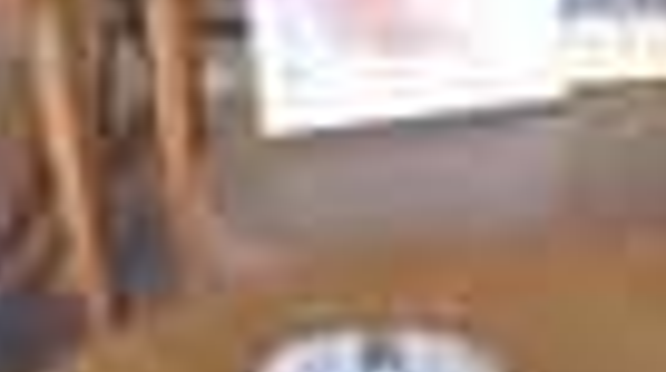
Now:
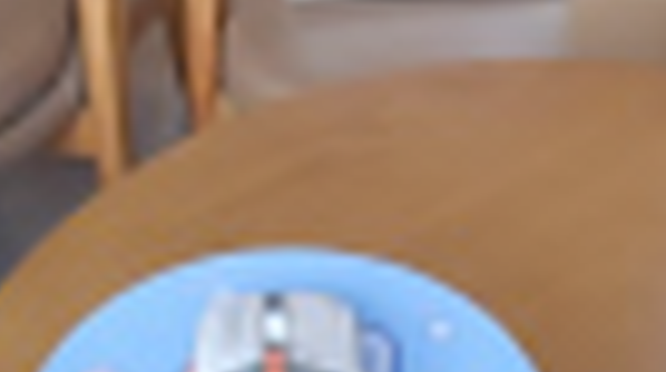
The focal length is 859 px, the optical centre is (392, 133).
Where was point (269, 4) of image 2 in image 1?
[241, 143]
